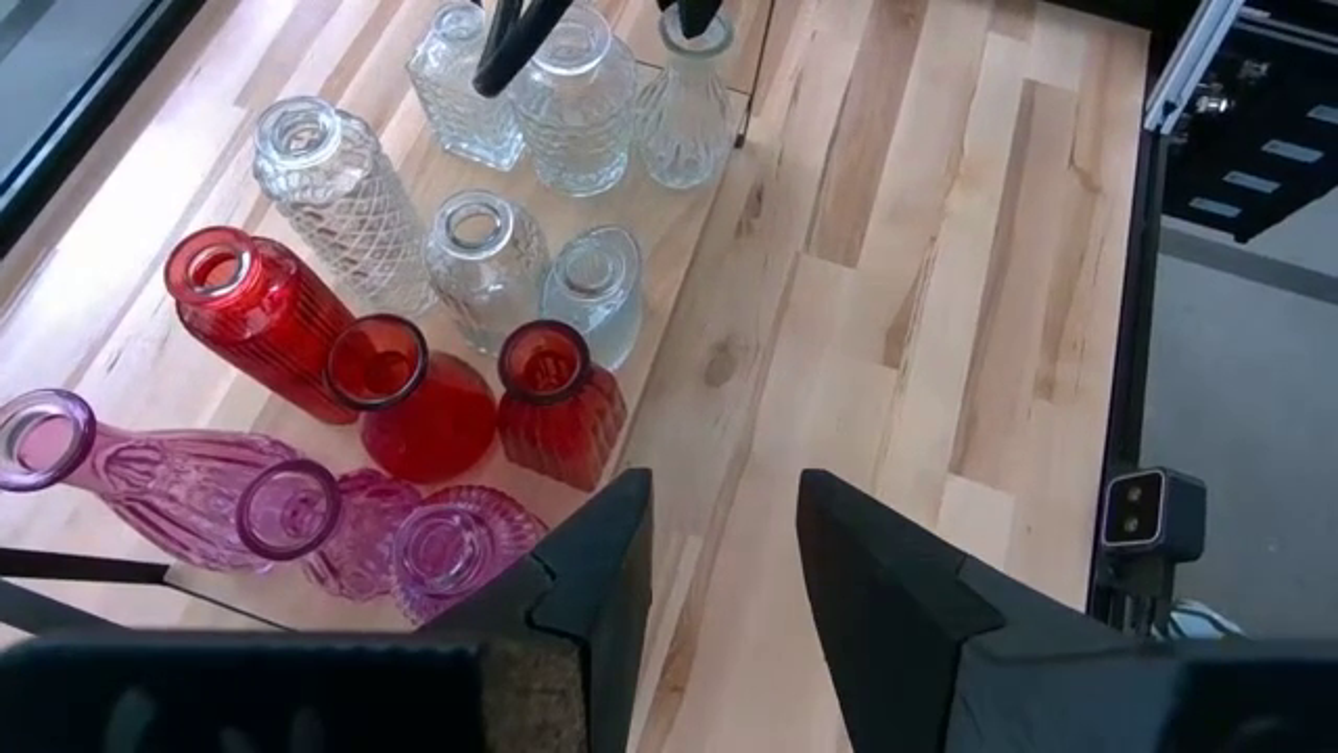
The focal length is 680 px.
> Length of the straight line joining the small red vase at pixel [421, 394] and the smaller pink vase at pixel [471, 532] (mm)? Roughly is fine. Digits only.
79
> What's the minimum gripper opening that fits around the small red vase at pixel [421, 394] (mm)? Roughly is fine. Digits only.
59
> Tell me which of the smaller pink vase at pixel [471, 532] and the small red vase at pixel [421, 394] sits nearer to the lens.
smaller pink vase
